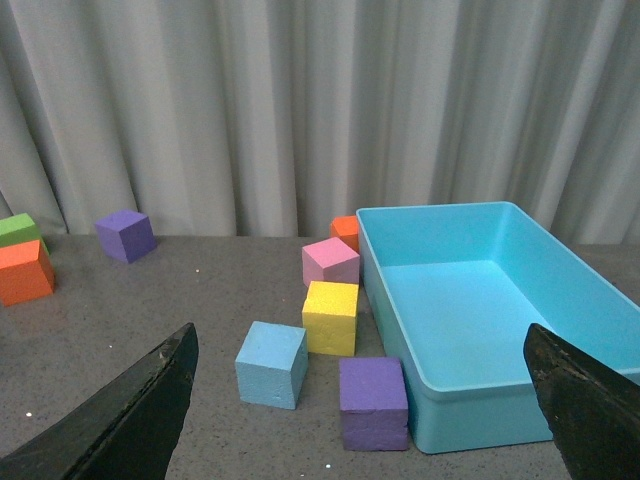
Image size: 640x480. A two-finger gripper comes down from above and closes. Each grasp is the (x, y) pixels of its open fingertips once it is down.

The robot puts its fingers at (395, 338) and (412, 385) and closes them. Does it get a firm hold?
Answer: No

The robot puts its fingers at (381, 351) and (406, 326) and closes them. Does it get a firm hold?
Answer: Yes

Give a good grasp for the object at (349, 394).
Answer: [[382, 350], [410, 334]]

